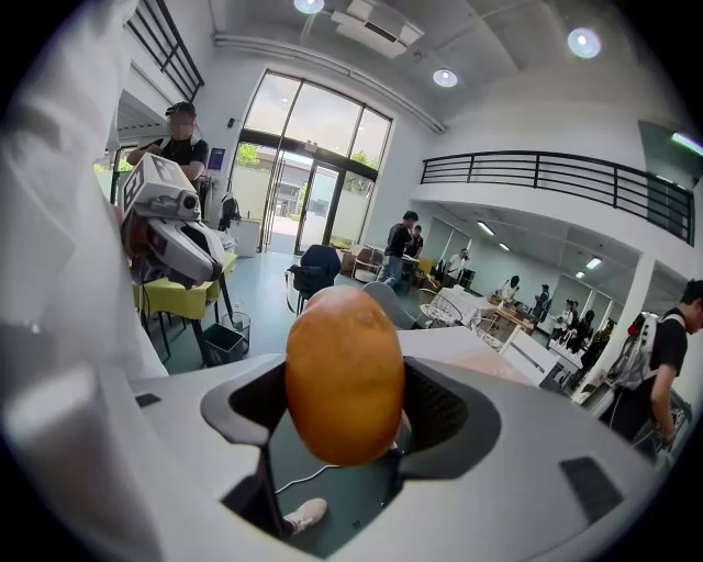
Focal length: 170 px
Q1. In this picture, how far from the camera is pixel [204, 215]?
A: 1.5 m B: 2.4 m
A1. B

Q2. Order pixel [482, 313] and pixel [490, 245] by distance to the camera: which is closest?
A: pixel [490, 245] B: pixel [482, 313]
A2. B

Q3. What's the as-the-crow-flies distance from pixel [490, 245] to pixel [204, 215]?
A: 9.0 m B: 15.9 m
A3. A

Q4. Guess how far pixel [456, 287] is from the lens.
A: 2.1 m B: 1.1 m
A4. A

Q5. Of pixel [484, 234] and pixel [416, 307], which lies nearer to the camera?
A: pixel [416, 307] B: pixel [484, 234]
A5. A

Q6. how far is pixel [482, 313] from pixel [484, 234] in real life
A: 5.9 m B: 3.1 m
A6. A

Q7. How far away from the viewer does pixel [424, 277] sit?
A: 1.6 m B: 5.1 m C: 2.8 m
A7. B

